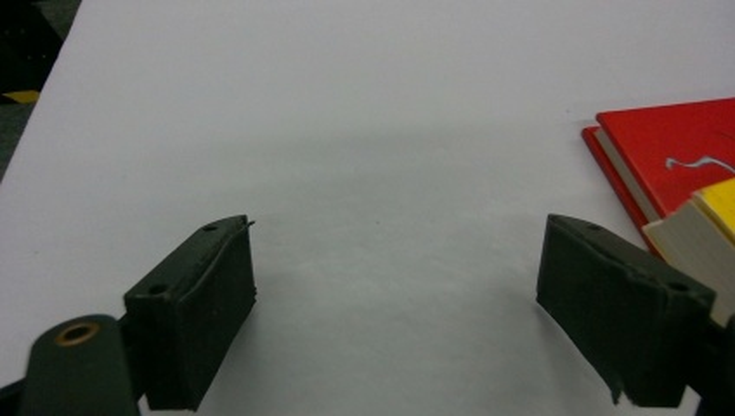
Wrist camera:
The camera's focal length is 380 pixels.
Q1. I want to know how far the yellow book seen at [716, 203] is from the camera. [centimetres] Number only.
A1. 8.6

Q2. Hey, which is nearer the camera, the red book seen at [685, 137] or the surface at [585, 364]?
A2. surface at [585, 364]

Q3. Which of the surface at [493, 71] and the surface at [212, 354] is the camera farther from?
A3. surface at [493, 71]

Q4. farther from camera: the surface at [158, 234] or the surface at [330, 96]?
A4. surface at [330, 96]

